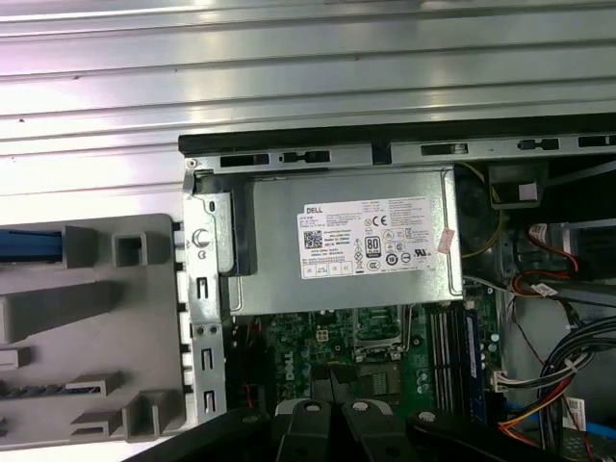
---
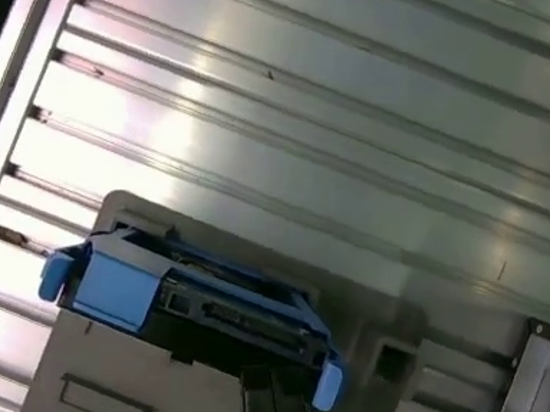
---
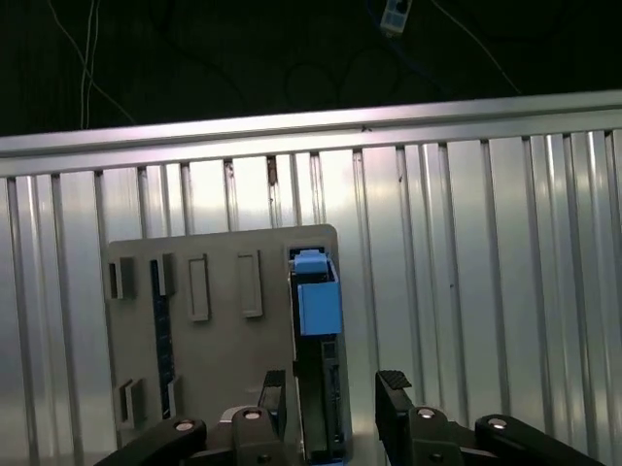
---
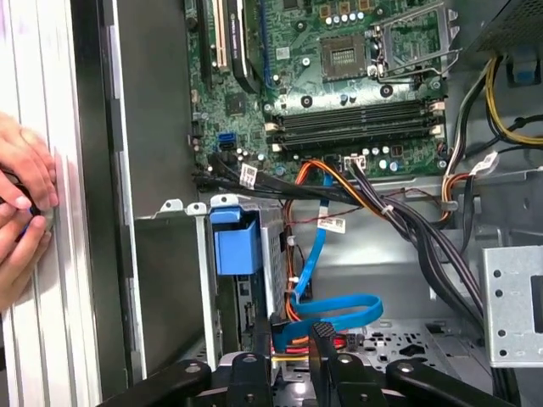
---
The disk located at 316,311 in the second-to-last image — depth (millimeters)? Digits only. 195
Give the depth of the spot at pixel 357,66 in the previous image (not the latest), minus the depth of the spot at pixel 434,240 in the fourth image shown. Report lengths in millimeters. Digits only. 941
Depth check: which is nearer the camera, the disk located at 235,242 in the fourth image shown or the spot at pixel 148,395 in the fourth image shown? spot at pixel 148,395 in the fourth image shown
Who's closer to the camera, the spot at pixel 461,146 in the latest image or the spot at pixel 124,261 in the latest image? spot at pixel 124,261 in the latest image
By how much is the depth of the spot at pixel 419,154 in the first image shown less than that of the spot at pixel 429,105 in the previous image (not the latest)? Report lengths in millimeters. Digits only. 144
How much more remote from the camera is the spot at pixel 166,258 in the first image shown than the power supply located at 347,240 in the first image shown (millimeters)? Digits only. 148
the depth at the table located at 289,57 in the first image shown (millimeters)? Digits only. 386
